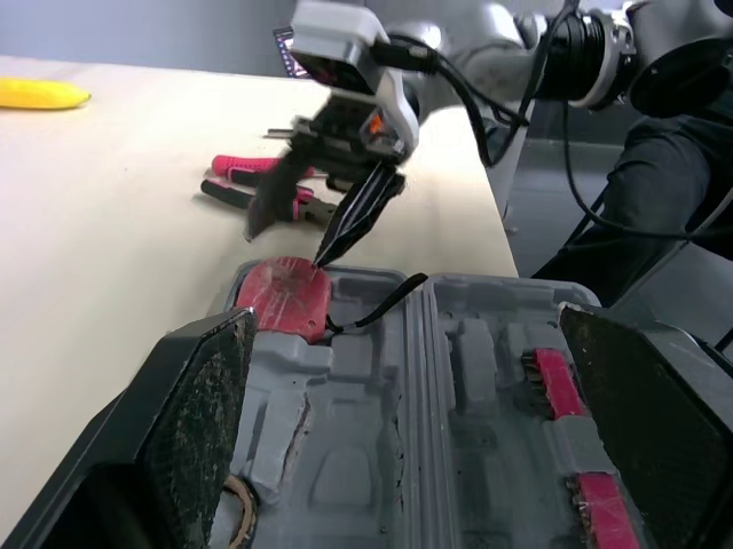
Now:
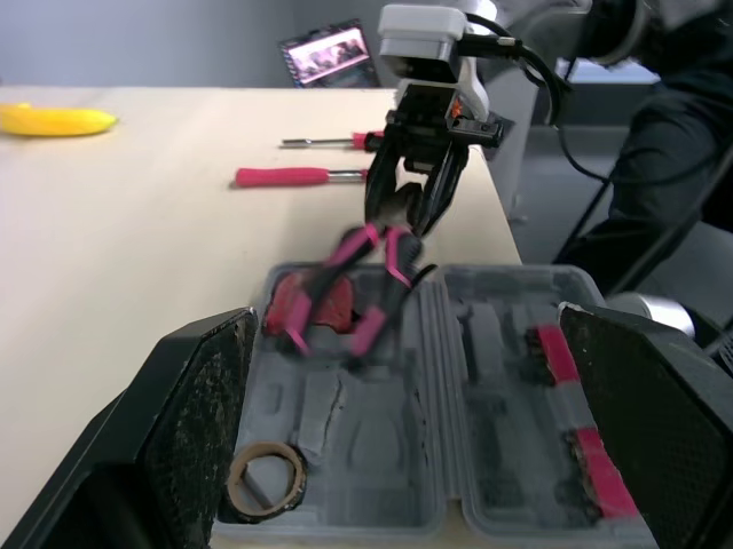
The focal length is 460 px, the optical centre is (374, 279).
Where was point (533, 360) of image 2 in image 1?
[529, 388]
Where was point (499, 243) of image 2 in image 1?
[496, 254]
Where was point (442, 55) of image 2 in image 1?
moved
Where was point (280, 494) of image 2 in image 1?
[223, 541]
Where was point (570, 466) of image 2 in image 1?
[571, 517]
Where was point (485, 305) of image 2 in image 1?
[477, 322]
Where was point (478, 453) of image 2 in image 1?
[463, 497]
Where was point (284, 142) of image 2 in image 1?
[270, 131]
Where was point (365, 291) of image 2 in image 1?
[345, 297]
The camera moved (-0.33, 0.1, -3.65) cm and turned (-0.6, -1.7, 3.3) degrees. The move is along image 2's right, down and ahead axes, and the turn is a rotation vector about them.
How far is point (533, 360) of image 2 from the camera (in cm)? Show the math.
Same point in image 1: (529, 388)
Lens distortion: small
Without the rotation = (529, 388) rotated by (0.6, 1.7, -3.3) degrees = (550, 375)
Disparity in x = 550 - 533 = 17 px
Pixels from centre = 550 - 374 = 176 px
Depth = (focal length * move right - pixels from centre * move ahead) / disparity = (460 * (-0.33) - 176 * (-3.65)) / 17 = (-151.8 - (-642.4)) / 17 = 490.6 / 17 = 28.9 cm
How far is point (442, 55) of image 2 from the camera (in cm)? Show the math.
Same point in image 1: it moved, so can't triangulate
Depth: about 23.3 cm
